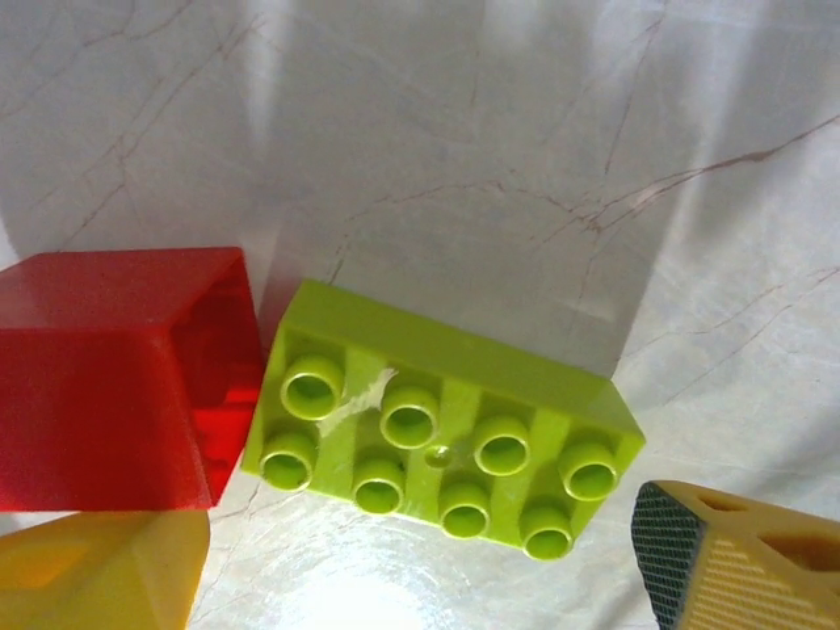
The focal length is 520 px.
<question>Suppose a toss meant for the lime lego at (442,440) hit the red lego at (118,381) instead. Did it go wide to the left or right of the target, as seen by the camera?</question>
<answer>left</answer>
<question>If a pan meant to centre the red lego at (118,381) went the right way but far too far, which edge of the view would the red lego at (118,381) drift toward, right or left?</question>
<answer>right</answer>
